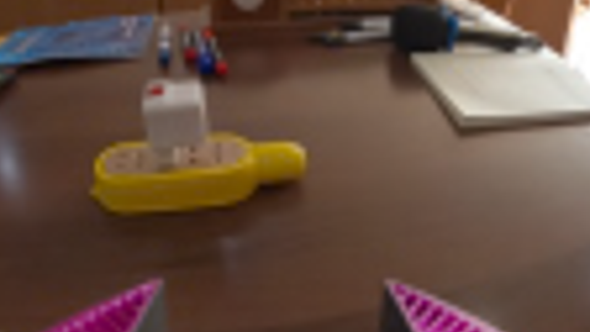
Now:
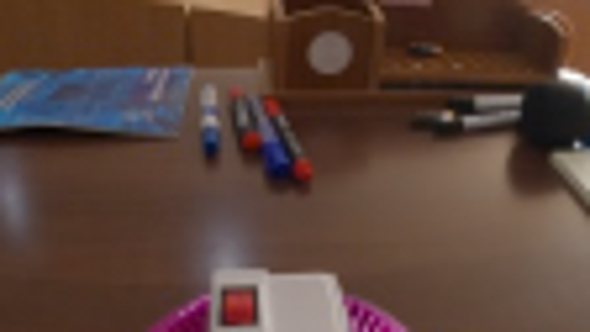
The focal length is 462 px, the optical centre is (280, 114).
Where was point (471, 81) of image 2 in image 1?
[363, 9]
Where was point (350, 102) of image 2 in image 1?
[266, 29]
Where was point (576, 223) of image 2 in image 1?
[414, 97]
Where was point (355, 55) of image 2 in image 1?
out of view
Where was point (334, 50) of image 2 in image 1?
out of view
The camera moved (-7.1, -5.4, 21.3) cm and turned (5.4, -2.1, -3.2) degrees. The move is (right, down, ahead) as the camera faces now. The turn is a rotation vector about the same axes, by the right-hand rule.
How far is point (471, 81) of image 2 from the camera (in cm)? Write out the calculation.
Same point in image 1: (363, 9)
Lens distortion: too large to triangulate
Estimated depth ~ 56.0 cm
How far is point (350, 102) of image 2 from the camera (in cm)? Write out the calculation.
Same point in image 1: (266, 29)
Lens distortion: small
Without the rotation = (266, 29) rotated by (-5.4, 2.1, 3.2) degrees = (287, 73)
Parallax in x = 287 - 350 = -63 px
Pixels from centre = 287 - 280 = 7 px
Depth = (focal length * move right - pixels from centre * move ahead) / parallax = (462 * (-7.1) - 7 * 21.3) / (-63) = (-3280.2 - 149.1) / (-63) = -3429.3 / (-63) = 54.4 cm
